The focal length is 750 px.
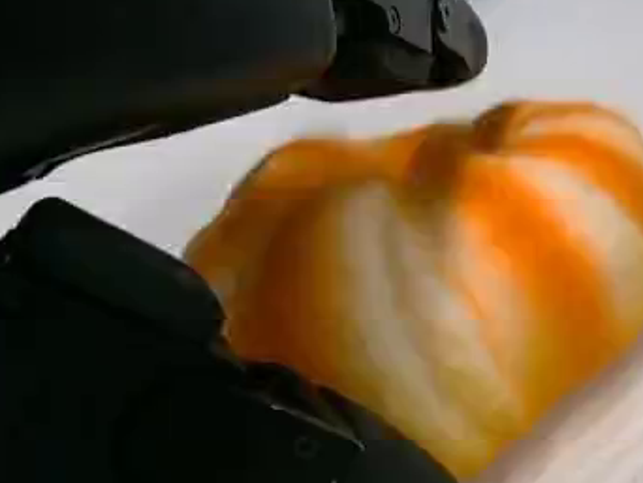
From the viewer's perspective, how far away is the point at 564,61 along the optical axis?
0.667 feet

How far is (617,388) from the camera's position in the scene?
0.14m

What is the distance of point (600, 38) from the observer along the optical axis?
20.4cm

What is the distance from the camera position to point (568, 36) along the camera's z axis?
0.21 metres

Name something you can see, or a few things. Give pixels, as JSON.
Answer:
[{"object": "bread", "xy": [487, 262]}]

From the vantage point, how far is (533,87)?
201mm
